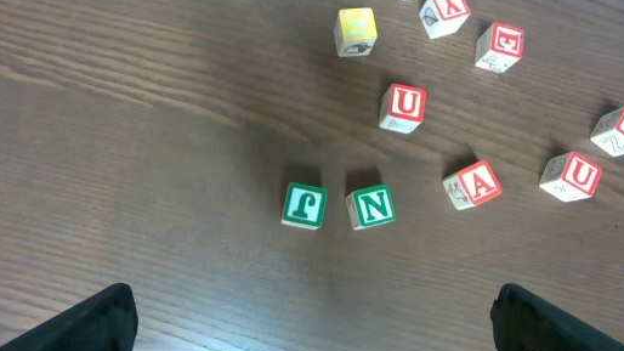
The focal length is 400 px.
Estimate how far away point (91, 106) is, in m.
0.337
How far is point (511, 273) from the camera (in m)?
0.338
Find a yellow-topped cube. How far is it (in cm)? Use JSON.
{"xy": [355, 32], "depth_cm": 34.6}
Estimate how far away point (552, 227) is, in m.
0.351
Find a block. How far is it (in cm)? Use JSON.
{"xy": [471, 186], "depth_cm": 32.0}
